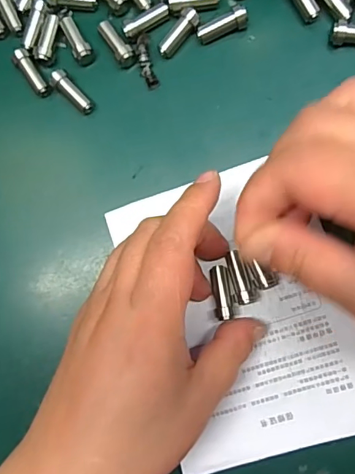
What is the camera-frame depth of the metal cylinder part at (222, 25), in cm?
25.1
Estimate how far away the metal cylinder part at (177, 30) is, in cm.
25.2
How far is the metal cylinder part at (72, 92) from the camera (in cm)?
25.9
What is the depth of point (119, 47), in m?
0.254
